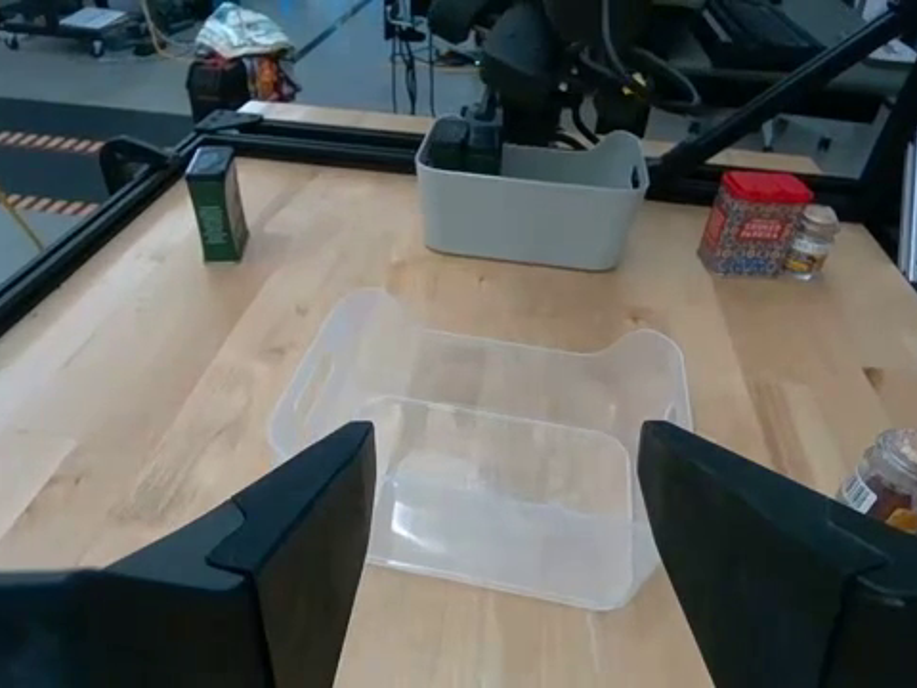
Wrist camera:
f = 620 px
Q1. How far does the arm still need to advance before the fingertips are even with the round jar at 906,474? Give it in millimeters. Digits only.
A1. 182

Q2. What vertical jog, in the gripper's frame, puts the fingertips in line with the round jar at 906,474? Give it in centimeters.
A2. 11.4 down

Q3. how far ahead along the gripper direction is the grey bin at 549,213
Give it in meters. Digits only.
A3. 0.421

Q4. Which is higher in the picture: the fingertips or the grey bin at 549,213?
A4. The grey bin at 549,213

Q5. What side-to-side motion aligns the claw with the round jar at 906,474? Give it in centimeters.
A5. 22.9 to the right

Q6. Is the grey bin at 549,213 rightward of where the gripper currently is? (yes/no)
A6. Yes

